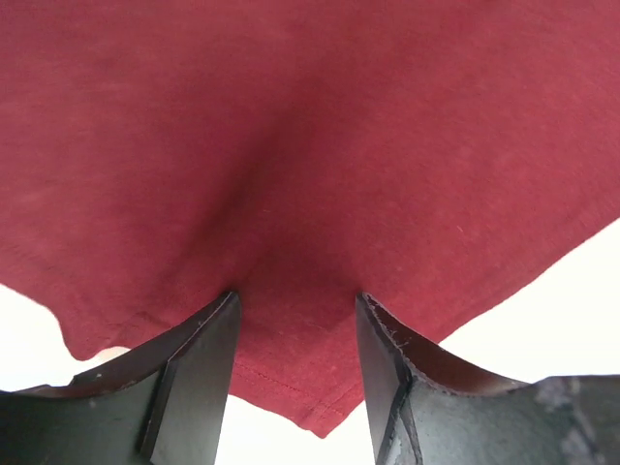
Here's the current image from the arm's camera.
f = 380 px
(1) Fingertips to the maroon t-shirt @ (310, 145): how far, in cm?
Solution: 6.0 cm
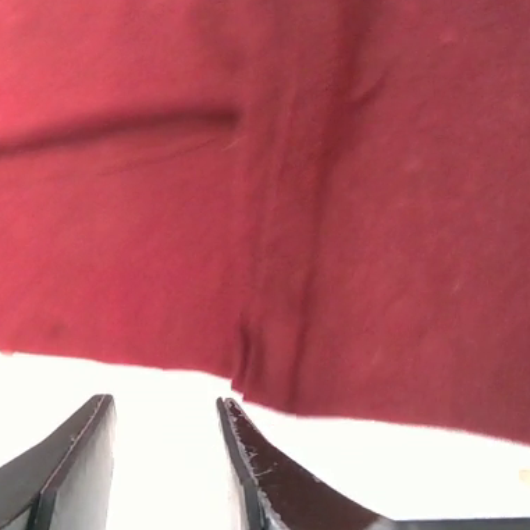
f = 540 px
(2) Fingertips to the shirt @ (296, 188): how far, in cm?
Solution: 10.0 cm
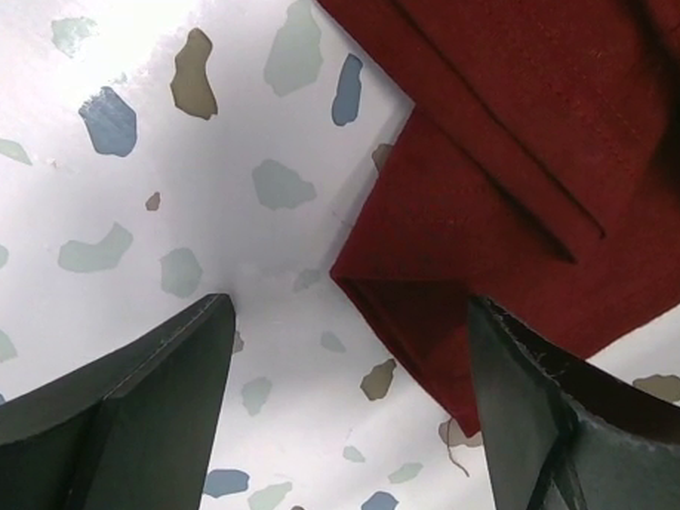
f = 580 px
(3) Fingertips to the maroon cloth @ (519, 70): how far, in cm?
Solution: 7.1 cm
